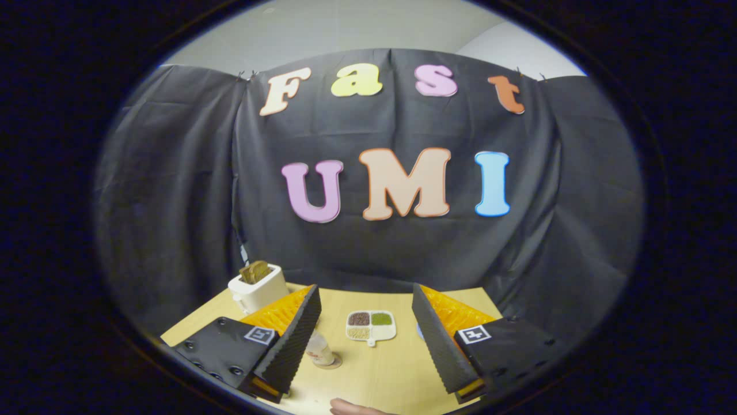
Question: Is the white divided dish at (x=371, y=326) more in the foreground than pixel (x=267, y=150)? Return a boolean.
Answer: true

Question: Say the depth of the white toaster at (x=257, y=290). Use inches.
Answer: 18.4 inches

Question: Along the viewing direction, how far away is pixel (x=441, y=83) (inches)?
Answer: 22.4 inches

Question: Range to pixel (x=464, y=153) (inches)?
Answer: 24.9 inches

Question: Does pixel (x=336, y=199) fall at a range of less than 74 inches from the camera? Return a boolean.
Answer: true

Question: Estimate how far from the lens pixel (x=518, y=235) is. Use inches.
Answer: 25.4 inches

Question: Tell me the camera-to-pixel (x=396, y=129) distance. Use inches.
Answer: 26.2 inches

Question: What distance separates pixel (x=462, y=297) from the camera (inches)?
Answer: 23.3 inches

